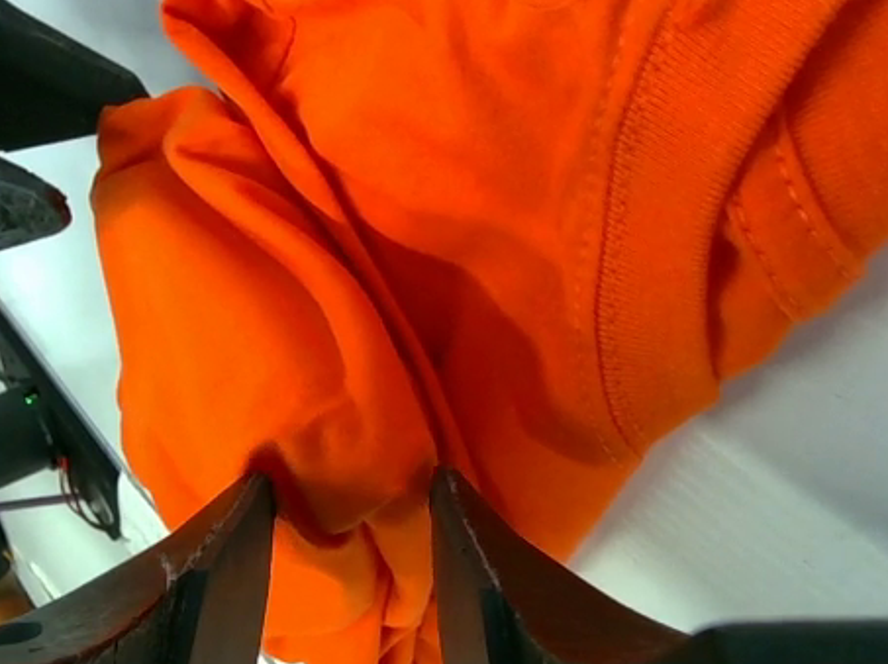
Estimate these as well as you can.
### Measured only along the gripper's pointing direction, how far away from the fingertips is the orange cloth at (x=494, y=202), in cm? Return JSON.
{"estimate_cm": 4.4}

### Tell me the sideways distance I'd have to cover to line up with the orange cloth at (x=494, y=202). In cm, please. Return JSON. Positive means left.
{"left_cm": -2.8}

